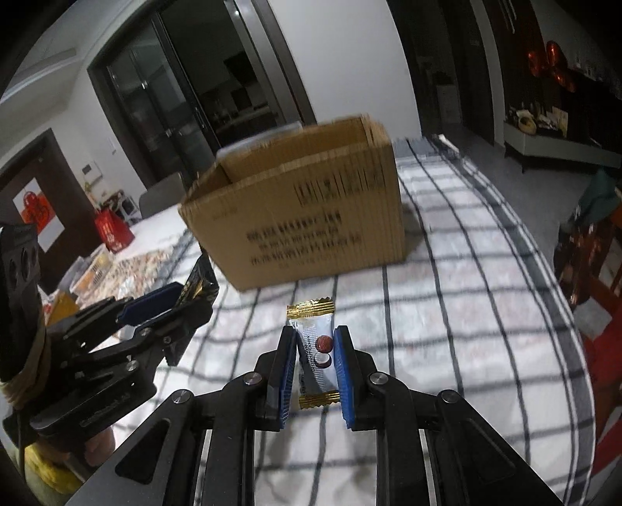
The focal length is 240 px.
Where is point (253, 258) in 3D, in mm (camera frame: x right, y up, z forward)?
(-72, 11, 277)

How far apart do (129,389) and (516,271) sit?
1.135 feet

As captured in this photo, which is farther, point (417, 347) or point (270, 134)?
point (270, 134)

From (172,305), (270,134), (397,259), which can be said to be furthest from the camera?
(270,134)

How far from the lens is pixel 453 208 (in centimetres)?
31.2

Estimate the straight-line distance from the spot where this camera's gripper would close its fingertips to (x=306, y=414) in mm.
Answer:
114

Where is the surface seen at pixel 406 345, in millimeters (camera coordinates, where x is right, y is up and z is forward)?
(88, -73, 208)

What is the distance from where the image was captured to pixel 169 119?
130.0cm

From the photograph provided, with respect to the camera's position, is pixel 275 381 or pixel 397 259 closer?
pixel 275 381

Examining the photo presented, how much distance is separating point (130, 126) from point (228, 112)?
2228 mm

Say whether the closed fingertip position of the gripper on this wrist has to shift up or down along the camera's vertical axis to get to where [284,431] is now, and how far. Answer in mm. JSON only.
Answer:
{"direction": "down", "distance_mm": 113}

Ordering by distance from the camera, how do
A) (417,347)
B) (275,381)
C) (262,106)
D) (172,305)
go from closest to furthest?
(275,381) < (172,305) < (417,347) < (262,106)

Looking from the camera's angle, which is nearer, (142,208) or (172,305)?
(172,305)

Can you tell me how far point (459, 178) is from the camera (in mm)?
362

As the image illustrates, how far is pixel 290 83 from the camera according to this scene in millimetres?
1048

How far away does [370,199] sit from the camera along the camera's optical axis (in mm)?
214

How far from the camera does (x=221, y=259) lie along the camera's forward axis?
0.279 metres

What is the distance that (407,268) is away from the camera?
0.269 m

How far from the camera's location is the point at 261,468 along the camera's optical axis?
15.9 cm

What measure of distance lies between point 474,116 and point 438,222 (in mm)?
3049

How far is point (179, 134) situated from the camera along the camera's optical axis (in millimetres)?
1399

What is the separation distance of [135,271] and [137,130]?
1.707 meters

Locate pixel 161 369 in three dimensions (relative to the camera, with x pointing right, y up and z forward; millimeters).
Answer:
(-224, -148, 276)

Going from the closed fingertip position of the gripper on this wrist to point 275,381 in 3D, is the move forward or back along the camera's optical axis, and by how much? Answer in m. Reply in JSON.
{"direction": "back", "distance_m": 0.055}

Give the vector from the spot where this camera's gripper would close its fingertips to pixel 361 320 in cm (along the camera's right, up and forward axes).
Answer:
(4.8, -1.8, 11.4)

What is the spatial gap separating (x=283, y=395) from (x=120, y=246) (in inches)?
41.29

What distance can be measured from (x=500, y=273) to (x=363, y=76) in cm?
127.2
